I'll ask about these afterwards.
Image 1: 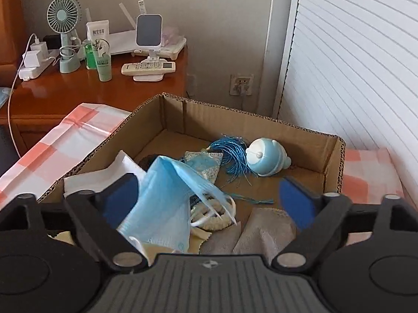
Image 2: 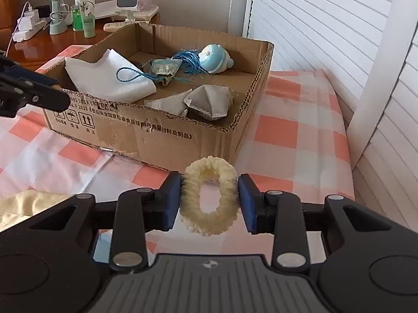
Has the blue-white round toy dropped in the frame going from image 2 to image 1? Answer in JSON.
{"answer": "yes"}
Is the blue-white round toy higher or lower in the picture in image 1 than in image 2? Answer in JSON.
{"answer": "lower"}
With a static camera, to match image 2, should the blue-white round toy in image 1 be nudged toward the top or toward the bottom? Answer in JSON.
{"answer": "toward the top"}
